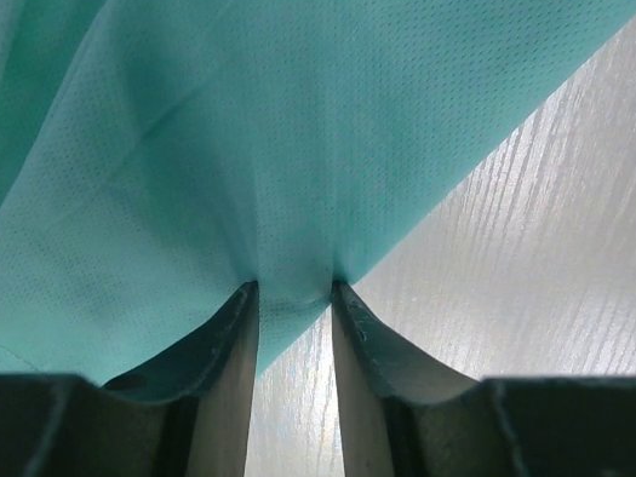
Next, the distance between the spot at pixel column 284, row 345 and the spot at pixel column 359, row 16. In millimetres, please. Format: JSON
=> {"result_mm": 105}
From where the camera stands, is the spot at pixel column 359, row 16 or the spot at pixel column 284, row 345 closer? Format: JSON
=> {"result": "spot at pixel column 359, row 16"}
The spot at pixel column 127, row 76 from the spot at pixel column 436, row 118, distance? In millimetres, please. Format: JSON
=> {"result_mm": 81}
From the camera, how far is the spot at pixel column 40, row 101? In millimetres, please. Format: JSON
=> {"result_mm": 130}
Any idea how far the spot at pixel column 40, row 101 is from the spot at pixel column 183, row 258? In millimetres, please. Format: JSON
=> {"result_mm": 61}
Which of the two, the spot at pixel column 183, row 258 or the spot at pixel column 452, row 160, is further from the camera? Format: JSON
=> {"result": "spot at pixel column 183, row 258"}
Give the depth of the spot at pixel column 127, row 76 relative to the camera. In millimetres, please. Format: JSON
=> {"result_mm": 121}
